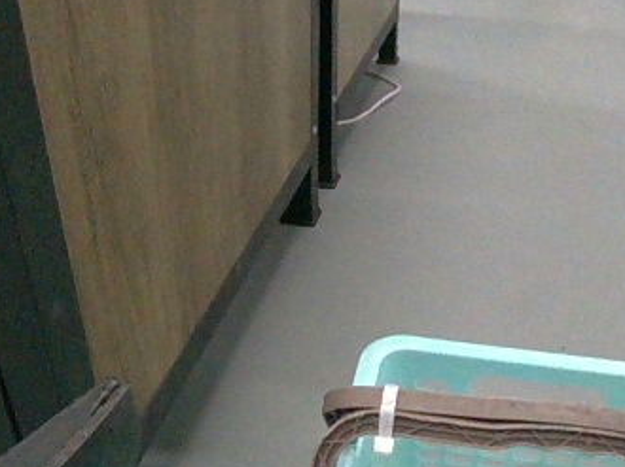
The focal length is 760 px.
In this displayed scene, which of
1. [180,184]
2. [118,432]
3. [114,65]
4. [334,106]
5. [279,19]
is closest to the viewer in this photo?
[118,432]

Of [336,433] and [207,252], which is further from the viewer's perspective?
[207,252]

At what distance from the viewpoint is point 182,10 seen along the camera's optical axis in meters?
0.595

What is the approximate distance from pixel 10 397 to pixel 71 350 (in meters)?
0.052

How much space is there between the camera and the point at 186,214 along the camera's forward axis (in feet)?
2.124

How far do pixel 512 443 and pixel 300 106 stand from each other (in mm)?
659

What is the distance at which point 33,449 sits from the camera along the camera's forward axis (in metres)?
0.083

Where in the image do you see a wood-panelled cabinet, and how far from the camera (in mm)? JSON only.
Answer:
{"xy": [146, 65], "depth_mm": 546}

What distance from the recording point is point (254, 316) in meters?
0.971

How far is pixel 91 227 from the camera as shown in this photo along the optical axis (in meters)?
0.496

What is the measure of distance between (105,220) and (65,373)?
0.103 meters

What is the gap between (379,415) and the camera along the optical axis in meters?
0.399

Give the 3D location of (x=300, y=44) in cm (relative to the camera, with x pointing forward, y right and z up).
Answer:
(94.7, -1.4, 23.5)

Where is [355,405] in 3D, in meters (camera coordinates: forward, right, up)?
(0.405, 0.023, -0.093)

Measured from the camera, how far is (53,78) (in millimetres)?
434

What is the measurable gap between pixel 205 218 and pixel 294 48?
0.325 meters

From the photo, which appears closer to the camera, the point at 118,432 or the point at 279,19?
the point at 118,432

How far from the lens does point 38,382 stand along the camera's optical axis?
470 millimetres
